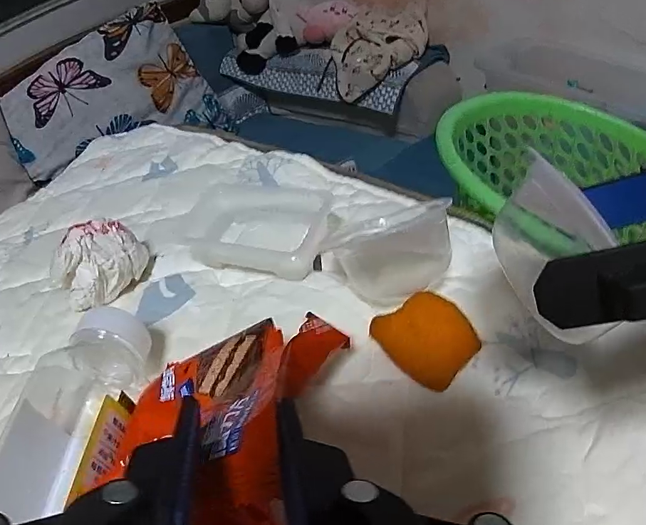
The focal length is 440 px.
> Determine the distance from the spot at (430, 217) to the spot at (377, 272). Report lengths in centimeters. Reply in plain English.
3.7cm
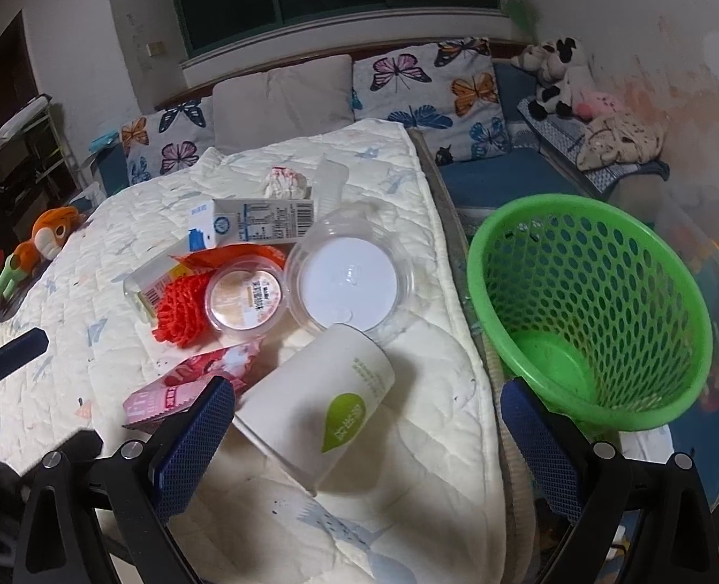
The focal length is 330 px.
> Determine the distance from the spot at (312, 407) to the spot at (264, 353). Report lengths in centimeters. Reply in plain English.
11.1cm
